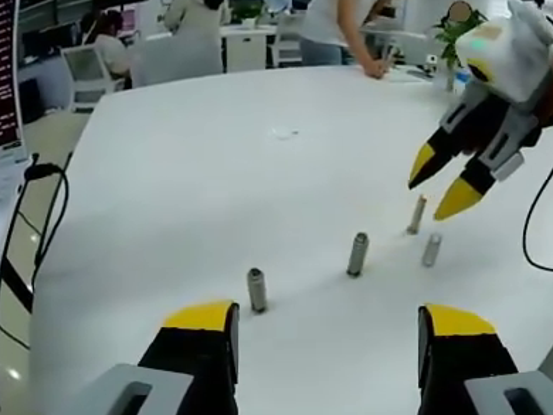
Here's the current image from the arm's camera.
How far off is the spot at pixel 465,27 from whoever took this picture?

The camera is 25.6 in from the spot at pixel 465,27.

Quick one: the spot at pixel 474,64 or the spot at pixel 362,400, which is farther out from the camera?

The spot at pixel 362,400, by depth.

Checking: how far is the spot at pixel 516,13 from my camera right now?

Close to 4.9 in.

How far back from the lens is the spot at pixel 145,333?

I'd estimate 10.4 in.

From where the camera stands, is the spot at pixel 149,20 or the spot at pixel 199,44 closer?

The closer one is the spot at pixel 199,44.

